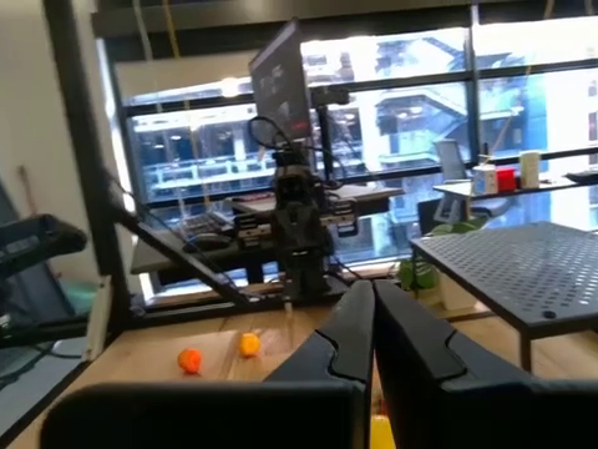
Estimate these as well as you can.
Which is nearest the camera out of pixel column 227, row 334 and pixel column 568, row 21? Tell me briefly.
Answer:
Pixel column 227, row 334, by the look of it.
Camera distance of pixel column 143, row 116? Tell me briefly.
Answer:
3.55 m, roughly.
What distance is pixel column 511, row 79 from the camera at? Answer in a sentence.
Answer:
It's roughly 3.40 m from the lens.
Estimate how far pixel column 222, row 187 lies from pixel column 143, row 116 in the physical scene. Tell me briefly.
Answer:
Approximately 0.88 m.
Tell me the distance from the viewpoint to pixel column 368, row 157. Tell me briefly.
Answer:
Estimated at 3.63 m.
